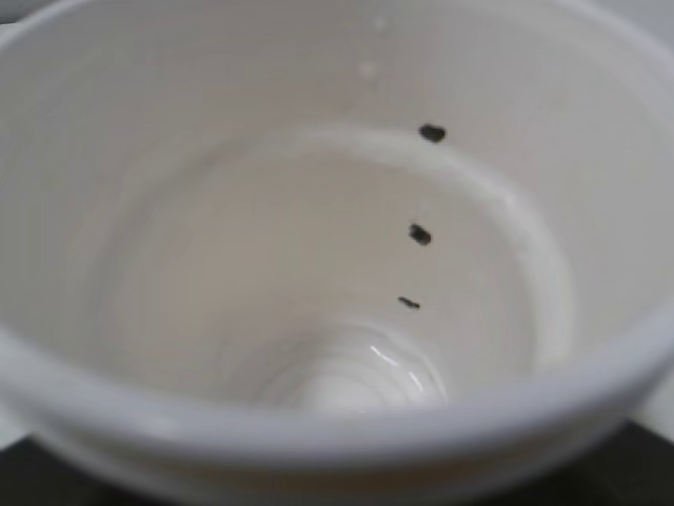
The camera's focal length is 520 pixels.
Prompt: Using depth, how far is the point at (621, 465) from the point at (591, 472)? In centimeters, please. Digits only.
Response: 0.5

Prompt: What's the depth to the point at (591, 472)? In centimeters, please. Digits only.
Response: 5.9

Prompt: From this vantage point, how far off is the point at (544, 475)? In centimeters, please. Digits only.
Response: 6.4

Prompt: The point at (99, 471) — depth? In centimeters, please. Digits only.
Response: 6.1

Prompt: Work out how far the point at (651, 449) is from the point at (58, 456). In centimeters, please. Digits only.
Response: 7.4

